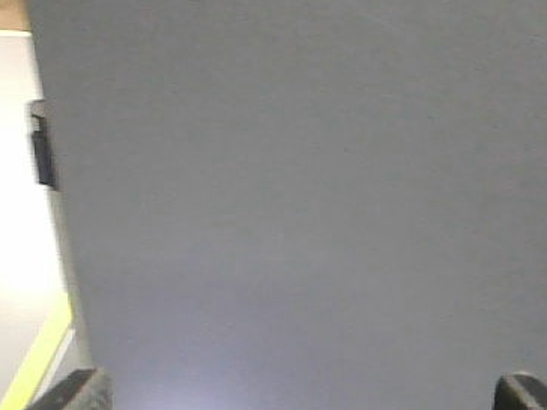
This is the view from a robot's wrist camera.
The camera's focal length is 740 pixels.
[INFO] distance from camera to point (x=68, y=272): 53.2 centimetres
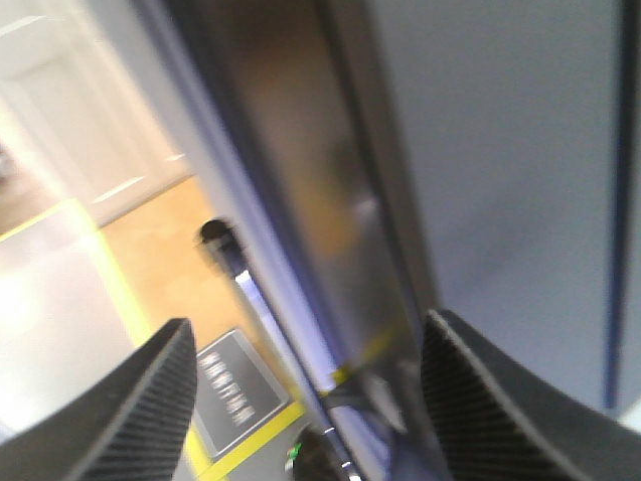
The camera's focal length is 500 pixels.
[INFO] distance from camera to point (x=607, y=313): 99.7 centimetres
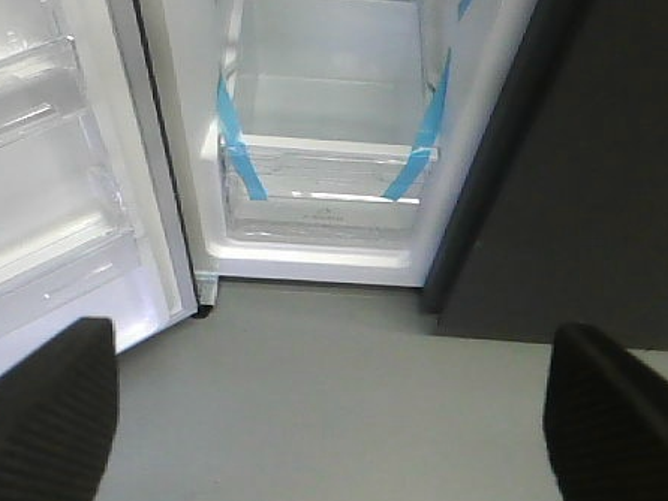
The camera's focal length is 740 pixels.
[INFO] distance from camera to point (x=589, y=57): 65.5 centimetres
